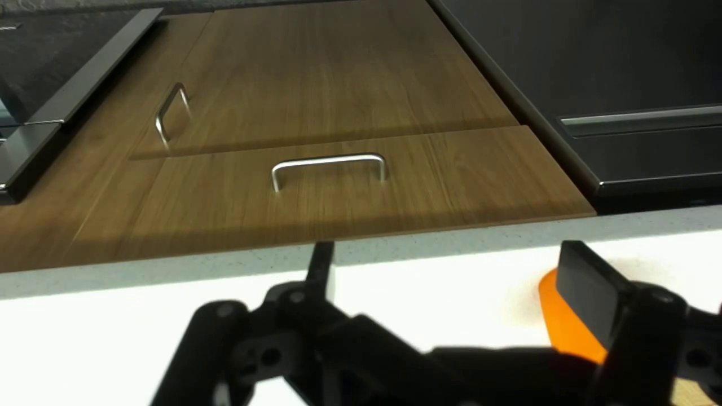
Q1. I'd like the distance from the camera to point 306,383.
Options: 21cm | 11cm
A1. 11cm

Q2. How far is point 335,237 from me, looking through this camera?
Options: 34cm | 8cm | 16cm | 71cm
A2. 34cm

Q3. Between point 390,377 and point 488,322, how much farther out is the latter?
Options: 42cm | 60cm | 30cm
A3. 30cm

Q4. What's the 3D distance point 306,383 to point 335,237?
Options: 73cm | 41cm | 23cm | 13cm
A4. 23cm

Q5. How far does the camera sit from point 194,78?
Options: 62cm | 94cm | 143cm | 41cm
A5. 62cm

